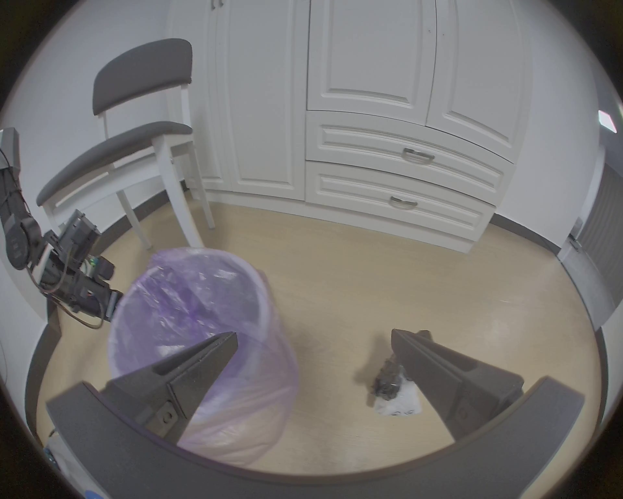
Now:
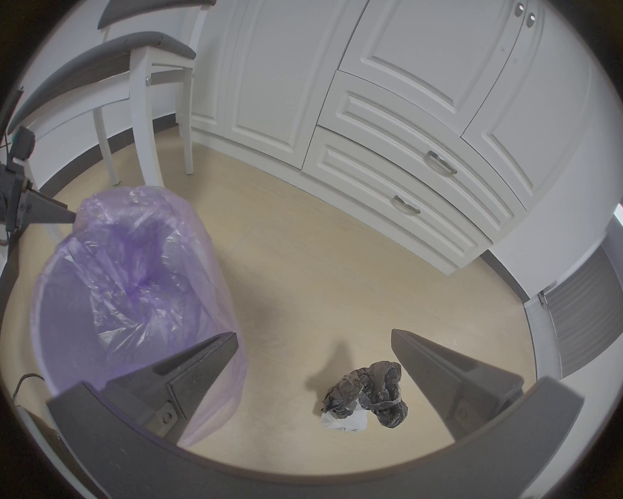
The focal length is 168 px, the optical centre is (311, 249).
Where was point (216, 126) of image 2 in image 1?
[223, 183]
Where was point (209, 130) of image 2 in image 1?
[218, 188]
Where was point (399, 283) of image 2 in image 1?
[420, 272]
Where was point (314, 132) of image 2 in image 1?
[305, 166]
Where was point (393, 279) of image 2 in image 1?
[413, 270]
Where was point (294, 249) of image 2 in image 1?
[317, 267]
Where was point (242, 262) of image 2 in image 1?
[276, 288]
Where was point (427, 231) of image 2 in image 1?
[431, 217]
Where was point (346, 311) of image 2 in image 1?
[376, 308]
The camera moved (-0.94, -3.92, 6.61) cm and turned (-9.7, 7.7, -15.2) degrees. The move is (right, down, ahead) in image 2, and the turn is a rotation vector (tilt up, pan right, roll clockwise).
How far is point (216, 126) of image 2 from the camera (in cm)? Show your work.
Same point in image 1: (223, 183)
Lens distortion: too large to triangulate
Estimated depth ~ 58.1 cm
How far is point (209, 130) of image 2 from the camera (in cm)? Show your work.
Same point in image 1: (218, 188)
Lens distortion: too large to triangulate
Estimated depth ~ 60.4 cm
